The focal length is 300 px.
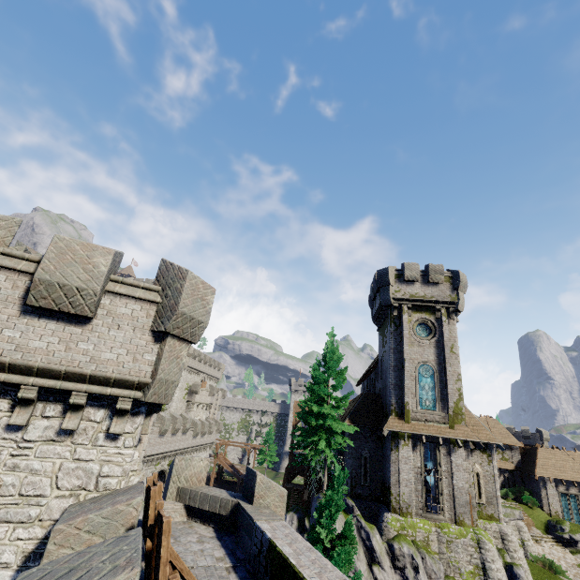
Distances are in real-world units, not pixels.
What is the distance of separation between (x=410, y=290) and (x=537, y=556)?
84.9 ft

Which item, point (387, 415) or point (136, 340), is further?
point (387, 415)

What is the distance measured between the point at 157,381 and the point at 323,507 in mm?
10486

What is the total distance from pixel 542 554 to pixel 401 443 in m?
20.9

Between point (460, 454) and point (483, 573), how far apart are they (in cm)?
684

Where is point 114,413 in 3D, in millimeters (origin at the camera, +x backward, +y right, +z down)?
(-7451, -4373, 3115)

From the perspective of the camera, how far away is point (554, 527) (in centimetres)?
3157

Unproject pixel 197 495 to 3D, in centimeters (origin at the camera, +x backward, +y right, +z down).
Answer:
(-1094, -341, 759)

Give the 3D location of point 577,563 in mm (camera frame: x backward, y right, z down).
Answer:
(-27889, 27116, 25850)

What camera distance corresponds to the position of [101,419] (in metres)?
7.42

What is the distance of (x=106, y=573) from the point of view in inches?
139

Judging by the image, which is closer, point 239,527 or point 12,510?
point 12,510

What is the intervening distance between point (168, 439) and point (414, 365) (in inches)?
1146

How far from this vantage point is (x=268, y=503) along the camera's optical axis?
10.2 metres

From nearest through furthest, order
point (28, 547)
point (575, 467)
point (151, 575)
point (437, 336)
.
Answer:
point (151, 575)
point (28, 547)
point (437, 336)
point (575, 467)

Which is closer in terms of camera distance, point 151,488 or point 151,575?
point 151,575

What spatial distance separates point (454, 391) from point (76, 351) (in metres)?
26.7

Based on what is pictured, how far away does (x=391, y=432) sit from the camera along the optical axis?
23.9m

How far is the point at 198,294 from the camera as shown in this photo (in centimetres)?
873

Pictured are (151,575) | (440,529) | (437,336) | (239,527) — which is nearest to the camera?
(151,575)

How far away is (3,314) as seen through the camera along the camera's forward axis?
22.6ft

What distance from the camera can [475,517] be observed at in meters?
21.2

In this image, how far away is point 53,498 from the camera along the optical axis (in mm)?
6619
